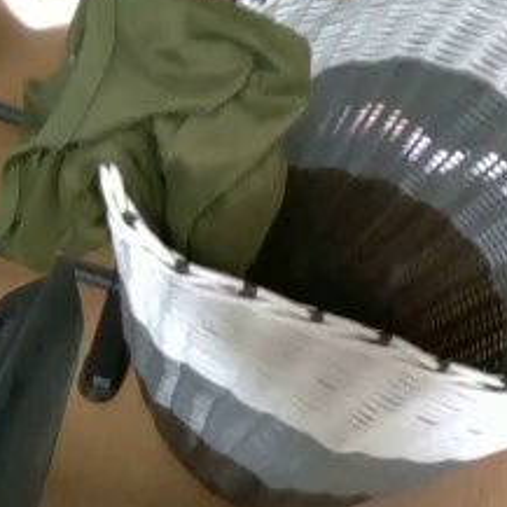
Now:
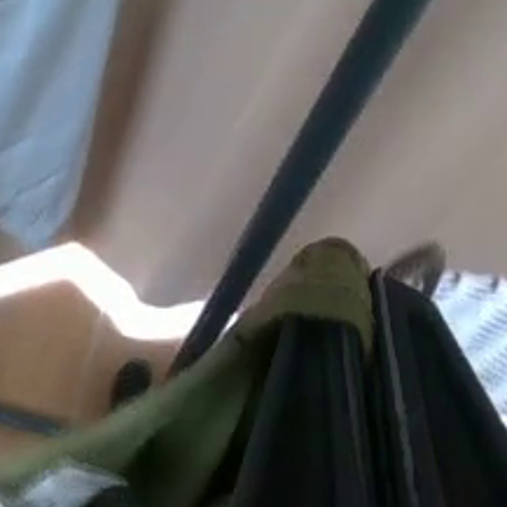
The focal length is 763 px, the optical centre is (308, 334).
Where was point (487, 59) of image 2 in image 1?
out of view
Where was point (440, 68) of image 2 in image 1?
out of view
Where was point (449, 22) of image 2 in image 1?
out of view
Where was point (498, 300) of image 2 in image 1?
out of view
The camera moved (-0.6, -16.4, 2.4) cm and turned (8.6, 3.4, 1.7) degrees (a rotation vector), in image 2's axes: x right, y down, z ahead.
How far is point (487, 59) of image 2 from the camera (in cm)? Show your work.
In image 1: out of view, so can't triangulate
Depth by eye: about 71.9 cm
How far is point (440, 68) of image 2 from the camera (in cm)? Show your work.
In image 1: out of view, so can't triangulate
Depth by eye: about 72.9 cm
